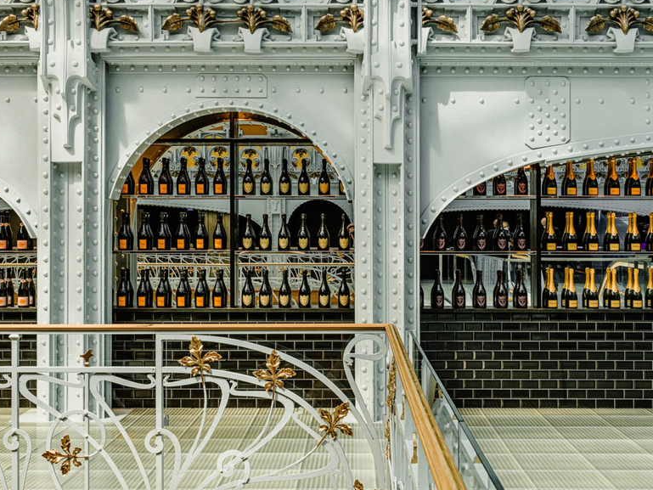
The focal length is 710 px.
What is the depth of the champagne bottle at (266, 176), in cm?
625.0
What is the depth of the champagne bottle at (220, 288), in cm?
620.3
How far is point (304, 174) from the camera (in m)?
6.21
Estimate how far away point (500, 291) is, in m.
5.89
